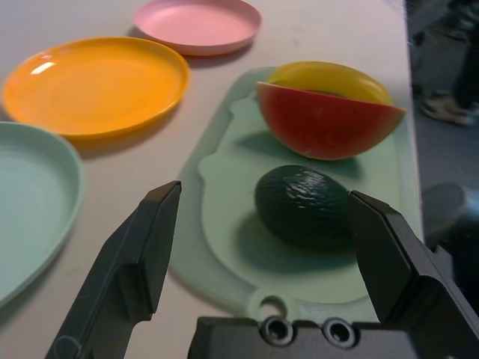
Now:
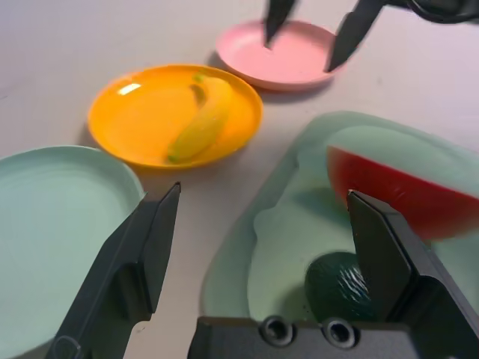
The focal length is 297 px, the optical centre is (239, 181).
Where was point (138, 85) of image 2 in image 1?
[54, 63]
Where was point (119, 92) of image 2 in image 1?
[33, 71]
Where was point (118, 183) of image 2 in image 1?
[49, 155]
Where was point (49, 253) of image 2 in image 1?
out of view
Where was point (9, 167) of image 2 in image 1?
out of view
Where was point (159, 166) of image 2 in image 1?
[93, 134]
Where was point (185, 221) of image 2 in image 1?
[130, 180]
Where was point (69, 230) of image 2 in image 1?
[0, 211]
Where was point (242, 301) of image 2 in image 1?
[200, 235]
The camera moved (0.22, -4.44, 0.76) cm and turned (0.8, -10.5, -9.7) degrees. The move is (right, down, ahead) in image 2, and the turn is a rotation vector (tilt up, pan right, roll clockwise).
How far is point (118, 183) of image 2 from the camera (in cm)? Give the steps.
Match in image 1: (49, 155)
Lens distortion: small
With the camera's turn undone = (49, 155) rotated by (-0.8, 10.5, 9.7) degrees = (124, 137)
Parallax in y = 137 - 183 = -46 px
Pixels from centre = 137 - 181 = -44 px
Depth = (focal length * move down - pixels from centre * move ahead) / parallax = (297 * (-4.44) - (-44) * 0.76) / (-46) = (-1318.68 - (-33.44)) / (-46) = -1285.24 / (-46) = 27.9 cm
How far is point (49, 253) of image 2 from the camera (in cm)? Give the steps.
Match in image 1: out of view, so can't triangulate
Estimated depth ~ 24.2 cm
